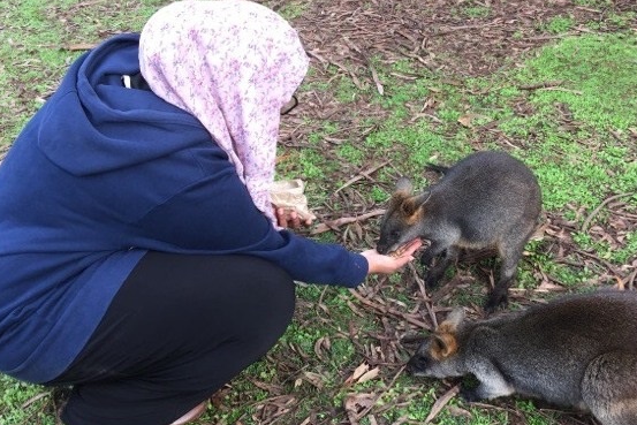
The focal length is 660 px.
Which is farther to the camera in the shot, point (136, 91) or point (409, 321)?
point (409, 321)

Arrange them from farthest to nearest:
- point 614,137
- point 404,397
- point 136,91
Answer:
1. point 614,137
2. point 404,397
3. point 136,91

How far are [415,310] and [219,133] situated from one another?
4.77ft

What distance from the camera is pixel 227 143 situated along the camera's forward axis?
229cm

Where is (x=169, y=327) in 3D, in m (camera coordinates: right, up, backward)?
(-0.50, -0.39, -2.29)

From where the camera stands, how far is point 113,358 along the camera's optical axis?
2.29 metres

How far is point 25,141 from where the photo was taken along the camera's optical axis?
2.27m

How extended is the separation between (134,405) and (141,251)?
626mm

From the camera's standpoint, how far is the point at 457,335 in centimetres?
289

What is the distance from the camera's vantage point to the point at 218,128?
7.34 ft

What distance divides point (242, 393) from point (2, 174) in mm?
1275

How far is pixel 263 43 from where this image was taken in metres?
2.17

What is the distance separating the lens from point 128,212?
212cm

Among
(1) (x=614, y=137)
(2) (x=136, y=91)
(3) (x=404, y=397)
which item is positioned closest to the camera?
(2) (x=136, y=91)

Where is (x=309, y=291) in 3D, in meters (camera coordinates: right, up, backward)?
(-0.04, -0.39, -3.31)

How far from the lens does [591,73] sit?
15.5ft

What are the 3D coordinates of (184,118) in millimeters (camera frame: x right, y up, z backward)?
(-422, 300, -2145)

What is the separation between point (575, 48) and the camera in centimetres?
502

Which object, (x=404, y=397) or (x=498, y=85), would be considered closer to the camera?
(x=404, y=397)

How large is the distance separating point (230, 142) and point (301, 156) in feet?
6.19

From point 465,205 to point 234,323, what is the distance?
4.65ft

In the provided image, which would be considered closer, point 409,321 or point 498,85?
point 409,321

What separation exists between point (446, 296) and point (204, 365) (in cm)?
135
